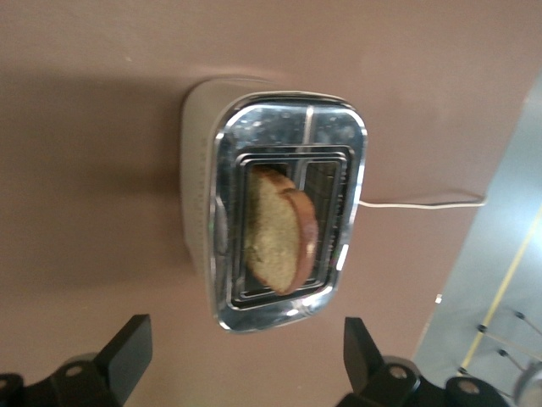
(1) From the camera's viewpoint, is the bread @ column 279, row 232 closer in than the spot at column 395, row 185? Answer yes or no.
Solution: yes
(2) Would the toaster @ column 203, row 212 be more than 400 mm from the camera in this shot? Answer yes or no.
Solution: no
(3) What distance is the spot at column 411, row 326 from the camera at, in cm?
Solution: 81.5 cm.
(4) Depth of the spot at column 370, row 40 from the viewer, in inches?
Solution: That's 18.6 in.
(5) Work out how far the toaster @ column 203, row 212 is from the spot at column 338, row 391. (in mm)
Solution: ~717 mm
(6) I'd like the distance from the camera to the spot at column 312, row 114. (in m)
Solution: 0.280 m.
